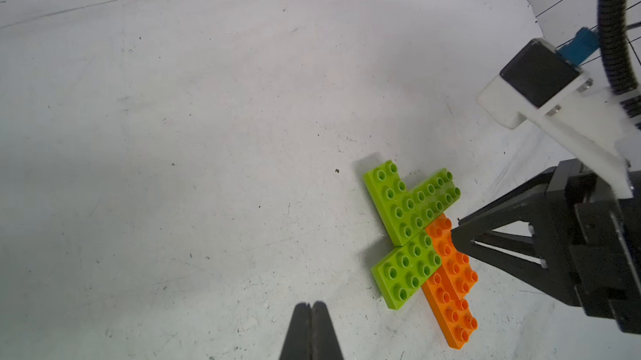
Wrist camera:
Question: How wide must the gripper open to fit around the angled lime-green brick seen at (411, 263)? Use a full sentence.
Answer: The angled lime-green brick seen at (411, 263) measures 3.6 cm across.

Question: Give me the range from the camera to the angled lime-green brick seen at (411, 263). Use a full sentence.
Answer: Seen from the camera, the angled lime-green brick seen at (411, 263) lies at a depth of 23.4 cm.

